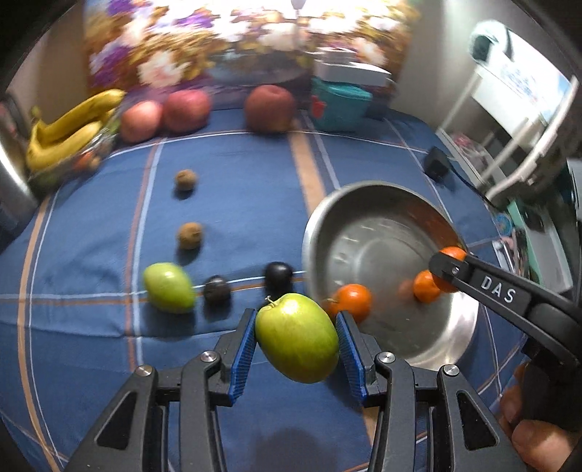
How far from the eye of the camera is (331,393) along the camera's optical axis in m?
0.171

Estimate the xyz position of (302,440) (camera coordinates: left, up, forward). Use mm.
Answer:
(-7, -163, 147)

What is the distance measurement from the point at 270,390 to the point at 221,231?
158 mm

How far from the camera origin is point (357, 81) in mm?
259

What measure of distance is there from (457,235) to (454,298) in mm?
83

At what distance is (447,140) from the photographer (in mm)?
468

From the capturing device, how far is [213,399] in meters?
0.060

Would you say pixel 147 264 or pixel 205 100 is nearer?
pixel 147 264

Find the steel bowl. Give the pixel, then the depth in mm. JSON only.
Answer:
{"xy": [364, 247], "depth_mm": 243}

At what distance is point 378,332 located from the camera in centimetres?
20.3

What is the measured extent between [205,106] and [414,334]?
0.405 m

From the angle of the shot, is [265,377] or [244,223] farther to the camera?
[244,223]

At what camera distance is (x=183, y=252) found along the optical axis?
201 millimetres

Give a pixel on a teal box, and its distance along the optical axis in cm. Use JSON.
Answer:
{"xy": [340, 105], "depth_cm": 28.2}

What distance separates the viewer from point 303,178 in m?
0.268

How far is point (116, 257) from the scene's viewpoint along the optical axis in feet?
0.599

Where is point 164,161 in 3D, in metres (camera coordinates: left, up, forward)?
(0.174, 0.127, 0.244)

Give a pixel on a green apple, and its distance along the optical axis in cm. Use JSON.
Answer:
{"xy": [297, 338], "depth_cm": 9.3}

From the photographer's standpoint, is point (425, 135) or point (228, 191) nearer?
point (228, 191)

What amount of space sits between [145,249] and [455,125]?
2.574 feet

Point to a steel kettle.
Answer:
(11, 182)
